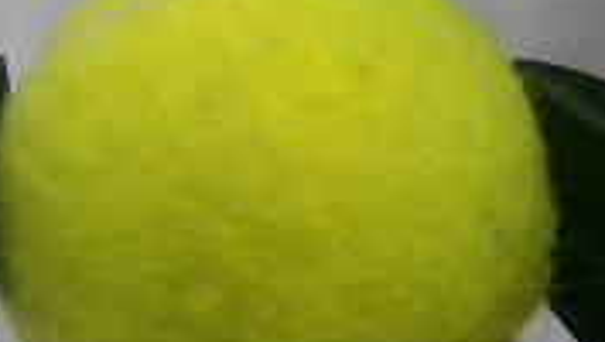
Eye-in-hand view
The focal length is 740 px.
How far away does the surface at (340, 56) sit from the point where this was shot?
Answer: 7.7 centimeters
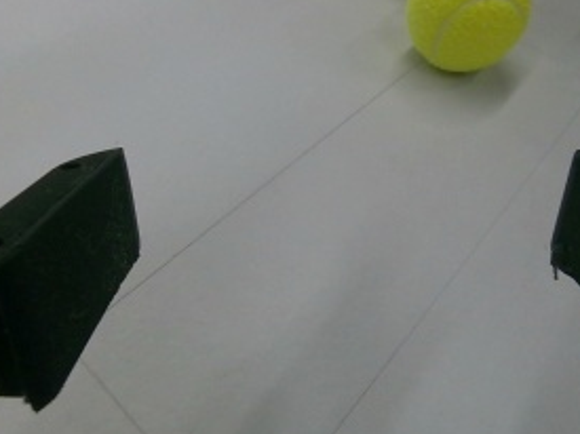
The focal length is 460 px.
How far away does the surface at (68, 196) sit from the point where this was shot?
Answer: 7.4 centimeters
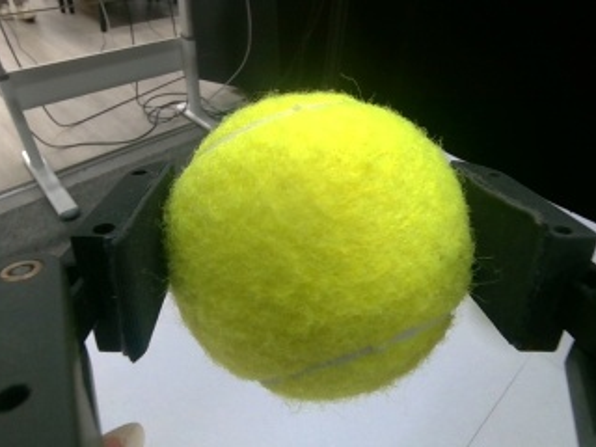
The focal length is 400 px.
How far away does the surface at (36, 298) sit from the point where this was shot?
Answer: 6.3 centimeters
